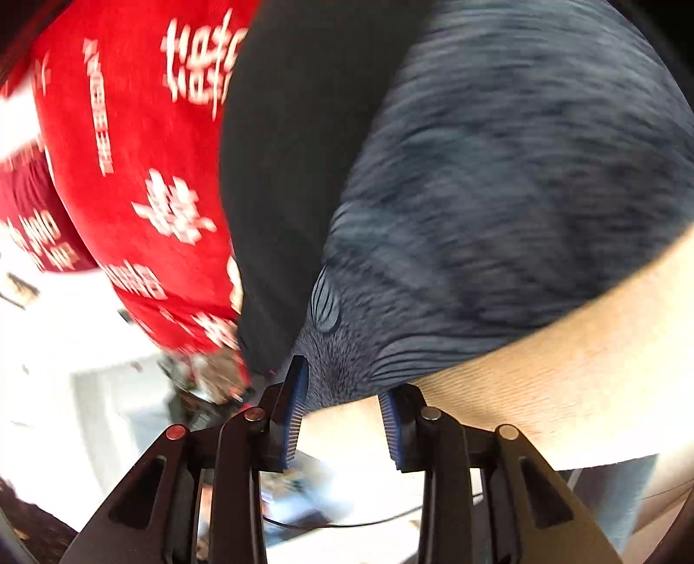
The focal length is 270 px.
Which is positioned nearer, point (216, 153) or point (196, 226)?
point (216, 153)

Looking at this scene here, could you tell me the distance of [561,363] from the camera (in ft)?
0.19

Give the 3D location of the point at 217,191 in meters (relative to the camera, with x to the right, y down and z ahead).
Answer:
(-0.260, -0.220, 0.487)

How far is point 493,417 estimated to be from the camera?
86 millimetres

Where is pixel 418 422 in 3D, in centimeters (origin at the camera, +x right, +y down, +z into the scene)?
(2.3, 3.7, 7.1)

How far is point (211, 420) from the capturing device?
0.26 meters

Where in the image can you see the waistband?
(498, 195)

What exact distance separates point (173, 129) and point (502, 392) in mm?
557

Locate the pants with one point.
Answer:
(295, 152)

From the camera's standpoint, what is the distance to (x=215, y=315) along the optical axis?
101.9 centimetres

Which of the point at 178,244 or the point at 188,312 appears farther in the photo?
the point at 188,312

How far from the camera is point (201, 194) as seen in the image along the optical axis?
480mm

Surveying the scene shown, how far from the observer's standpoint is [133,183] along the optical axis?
1.364 ft

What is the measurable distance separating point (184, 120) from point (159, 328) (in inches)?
45.18

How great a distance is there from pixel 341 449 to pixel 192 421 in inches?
7.23

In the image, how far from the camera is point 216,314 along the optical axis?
39.88 inches

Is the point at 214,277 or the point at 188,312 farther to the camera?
the point at 188,312

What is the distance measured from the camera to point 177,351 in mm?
1453

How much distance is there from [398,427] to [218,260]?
736 mm
